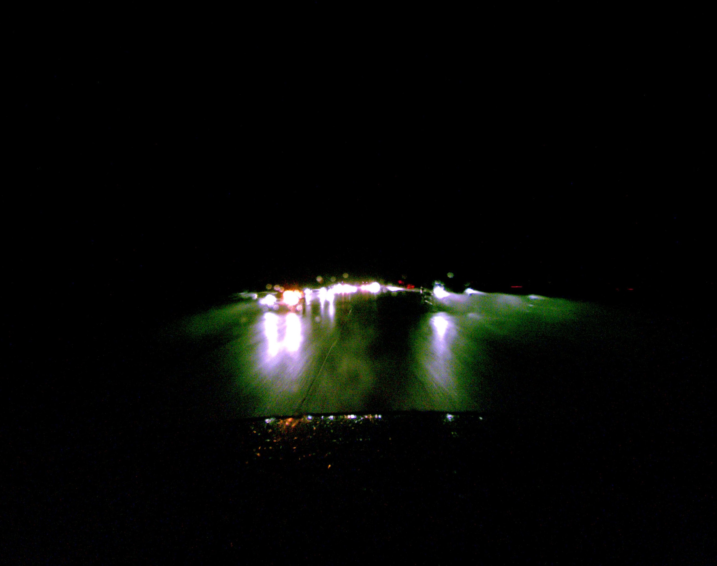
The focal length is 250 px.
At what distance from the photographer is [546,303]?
10538 mm

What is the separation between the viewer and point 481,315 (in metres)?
12.0

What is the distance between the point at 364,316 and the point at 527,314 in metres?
7.57

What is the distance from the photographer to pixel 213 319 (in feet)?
45.2

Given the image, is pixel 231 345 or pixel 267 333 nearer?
pixel 231 345

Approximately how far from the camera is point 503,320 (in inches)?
409

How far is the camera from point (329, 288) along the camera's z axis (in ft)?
150

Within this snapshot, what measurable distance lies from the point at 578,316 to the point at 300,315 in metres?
12.6

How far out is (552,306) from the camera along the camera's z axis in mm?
10174

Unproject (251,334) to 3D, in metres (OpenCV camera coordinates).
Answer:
(-3.96, 1.77, 9.21)

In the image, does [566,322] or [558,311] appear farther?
[558,311]

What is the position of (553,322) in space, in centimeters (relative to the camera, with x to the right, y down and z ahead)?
(744, 140, 966)

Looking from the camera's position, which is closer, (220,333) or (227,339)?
(227,339)

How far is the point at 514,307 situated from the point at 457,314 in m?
3.01

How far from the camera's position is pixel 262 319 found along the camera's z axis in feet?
43.8

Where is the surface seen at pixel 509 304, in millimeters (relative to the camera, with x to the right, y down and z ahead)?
(7912, 967, 13324)

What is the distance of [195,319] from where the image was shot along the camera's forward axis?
14.0m

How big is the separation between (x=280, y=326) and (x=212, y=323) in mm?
4012

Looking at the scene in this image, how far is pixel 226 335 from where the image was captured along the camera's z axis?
9.17 m

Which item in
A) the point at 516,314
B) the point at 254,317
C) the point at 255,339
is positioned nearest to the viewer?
the point at 255,339

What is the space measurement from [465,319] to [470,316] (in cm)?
70

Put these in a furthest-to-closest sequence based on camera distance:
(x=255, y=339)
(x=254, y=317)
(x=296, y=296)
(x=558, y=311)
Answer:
1. (x=296, y=296)
2. (x=254, y=317)
3. (x=558, y=311)
4. (x=255, y=339)

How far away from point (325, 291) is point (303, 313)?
100.0ft
